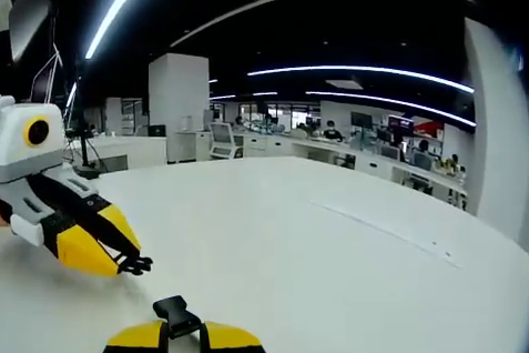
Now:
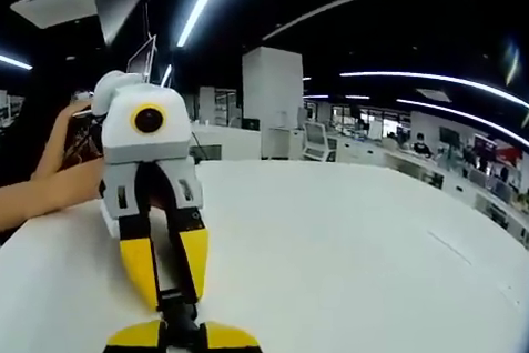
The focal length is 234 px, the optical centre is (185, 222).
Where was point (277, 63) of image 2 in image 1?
[184, 68]
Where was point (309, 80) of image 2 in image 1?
[216, 82]
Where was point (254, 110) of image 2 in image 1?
[160, 116]
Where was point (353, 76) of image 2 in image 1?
[261, 74]
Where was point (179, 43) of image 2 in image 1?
[87, 55]
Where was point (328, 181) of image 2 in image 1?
[227, 176]
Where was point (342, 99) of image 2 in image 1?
[249, 97]
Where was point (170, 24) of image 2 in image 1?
[80, 36]
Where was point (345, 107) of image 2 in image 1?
[252, 104]
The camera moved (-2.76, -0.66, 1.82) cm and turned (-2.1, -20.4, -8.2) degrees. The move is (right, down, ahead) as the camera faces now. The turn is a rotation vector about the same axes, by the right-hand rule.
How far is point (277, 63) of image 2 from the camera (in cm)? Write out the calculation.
In image 1: (184, 68)
Lens distortion: too large to triangulate
Depth ≈ 368.6 cm
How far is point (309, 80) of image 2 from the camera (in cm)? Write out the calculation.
In image 1: (216, 82)
Lens distortion: too large to triangulate
Depth ≈ 459.3 cm
